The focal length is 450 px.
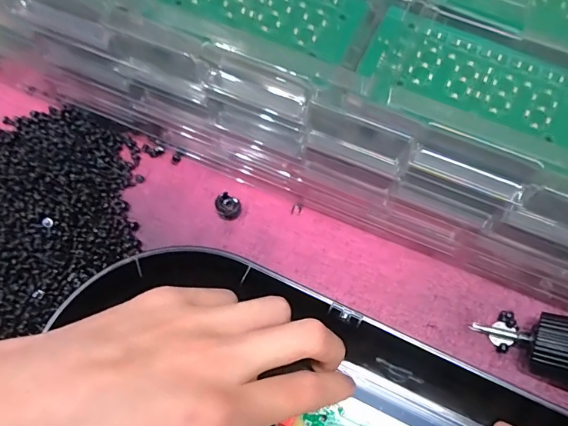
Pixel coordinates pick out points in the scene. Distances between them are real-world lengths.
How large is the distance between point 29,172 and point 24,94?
0.072m

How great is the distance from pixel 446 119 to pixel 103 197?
19.7 centimetres

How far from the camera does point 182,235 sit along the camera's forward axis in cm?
27.2

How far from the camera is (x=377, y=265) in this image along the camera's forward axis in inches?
10.25

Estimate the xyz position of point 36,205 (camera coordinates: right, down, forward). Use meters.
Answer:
(-0.139, -0.002, 0.267)

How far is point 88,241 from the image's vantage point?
26.6cm

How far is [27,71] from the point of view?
313 millimetres

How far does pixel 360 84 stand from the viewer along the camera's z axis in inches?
8.69

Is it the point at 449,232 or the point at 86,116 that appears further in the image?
the point at 86,116

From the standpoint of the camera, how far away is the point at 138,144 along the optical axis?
0.978 ft

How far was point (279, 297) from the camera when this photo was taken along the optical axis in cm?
21.7

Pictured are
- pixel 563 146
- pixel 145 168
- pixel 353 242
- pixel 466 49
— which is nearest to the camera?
pixel 563 146

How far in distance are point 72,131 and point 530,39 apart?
0.259m

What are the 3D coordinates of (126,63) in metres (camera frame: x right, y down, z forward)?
(-0.077, -0.072, 0.242)

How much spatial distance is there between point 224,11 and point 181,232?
0.119 m

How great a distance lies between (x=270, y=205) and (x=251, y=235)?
22 millimetres

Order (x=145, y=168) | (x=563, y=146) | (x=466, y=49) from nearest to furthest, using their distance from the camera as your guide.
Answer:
(x=563, y=146)
(x=466, y=49)
(x=145, y=168)

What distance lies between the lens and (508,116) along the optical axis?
21.3cm

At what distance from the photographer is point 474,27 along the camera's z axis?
236mm

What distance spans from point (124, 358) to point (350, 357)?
11.5cm

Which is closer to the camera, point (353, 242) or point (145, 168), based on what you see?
point (353, 242)

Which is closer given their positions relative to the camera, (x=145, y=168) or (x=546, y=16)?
(x=546, y=16)

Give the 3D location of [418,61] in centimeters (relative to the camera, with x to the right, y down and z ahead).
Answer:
(6.5, -7.0, 22.6)
